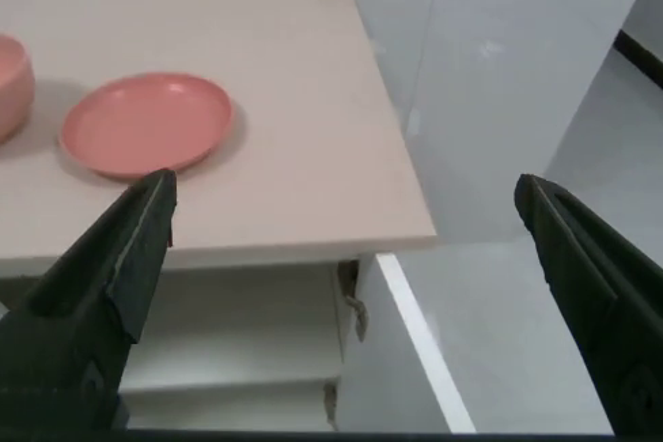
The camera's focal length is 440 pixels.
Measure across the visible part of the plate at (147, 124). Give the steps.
True size ~ 17.3 cm
Edges: (60, 141), (232, 108)
Apparent size = sqrt((232 - 60)**2 + (141 - 108)**2) = 175 px
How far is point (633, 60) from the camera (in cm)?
202.0
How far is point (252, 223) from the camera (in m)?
0.396
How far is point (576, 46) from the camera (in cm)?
97.6
